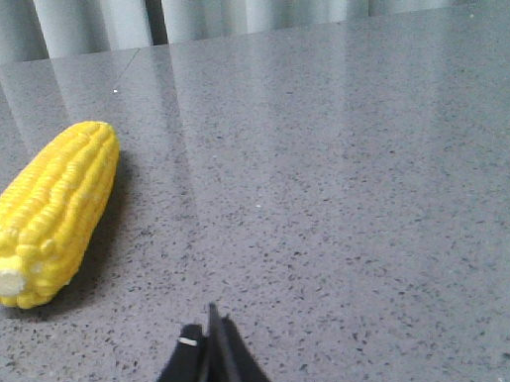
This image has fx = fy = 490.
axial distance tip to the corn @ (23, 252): 9.0 cm
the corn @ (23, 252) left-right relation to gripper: left
